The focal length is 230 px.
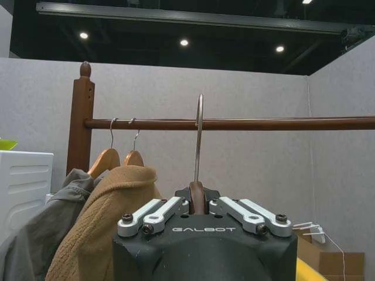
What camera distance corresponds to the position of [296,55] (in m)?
4.821

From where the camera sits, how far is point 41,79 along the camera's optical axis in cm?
204.4

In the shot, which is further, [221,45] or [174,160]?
[221,45]

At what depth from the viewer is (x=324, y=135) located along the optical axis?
6.214 feet

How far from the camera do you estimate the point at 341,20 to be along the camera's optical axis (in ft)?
12.218

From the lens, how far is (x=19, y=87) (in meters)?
2.026

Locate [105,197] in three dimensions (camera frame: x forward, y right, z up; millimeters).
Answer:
(371, -129, -89)

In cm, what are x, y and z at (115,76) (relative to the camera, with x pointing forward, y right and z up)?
(209.3, -63.4, 60.2)

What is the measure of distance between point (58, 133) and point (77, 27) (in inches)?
120.63

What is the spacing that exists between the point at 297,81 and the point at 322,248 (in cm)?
148.1

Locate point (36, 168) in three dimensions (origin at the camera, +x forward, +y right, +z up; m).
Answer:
(1.643, -1.071, -0.190)

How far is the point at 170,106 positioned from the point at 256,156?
36.00 inches

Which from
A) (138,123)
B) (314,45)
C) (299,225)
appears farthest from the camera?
(314,45)

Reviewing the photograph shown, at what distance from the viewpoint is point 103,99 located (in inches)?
81.44

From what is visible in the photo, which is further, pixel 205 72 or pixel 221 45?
pixel 221 45

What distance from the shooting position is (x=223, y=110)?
2128mm

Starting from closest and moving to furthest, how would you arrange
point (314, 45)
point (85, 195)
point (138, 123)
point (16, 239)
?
point (16, 239)
point (85, 195)
point (138, 123)
point (314, 45)

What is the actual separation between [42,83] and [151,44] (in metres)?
3.430

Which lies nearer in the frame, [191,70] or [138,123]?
[138,123]

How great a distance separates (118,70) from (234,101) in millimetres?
1112

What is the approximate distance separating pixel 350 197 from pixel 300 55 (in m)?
3.945

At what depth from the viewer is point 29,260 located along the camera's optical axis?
32.5 centimetres

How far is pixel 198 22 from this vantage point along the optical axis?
3.369 metres
